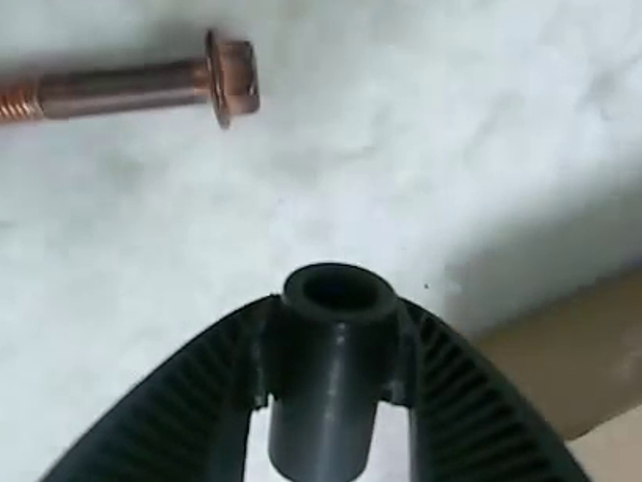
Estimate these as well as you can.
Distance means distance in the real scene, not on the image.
From the point at 191,3 to the point at 620,235 it is 12.3 centimeters.
The black sleeve seen at 331,404 is at a depth of 12.1 centimeters.
From the viewpoint of this photo, the point at 583,246 is 18.6 centimeters away.
The point at 501,320 sits 18.9 centimeters from the camera.
From the viewpoint of this photo, the point at 191,3 is 15.4 centimeters away.
Looking at the point at 30,373 and the point at 8,93, the one further back is the point at 30,373.
The point at 620,235 lies at roughly 18.6 centimeters from the camera.
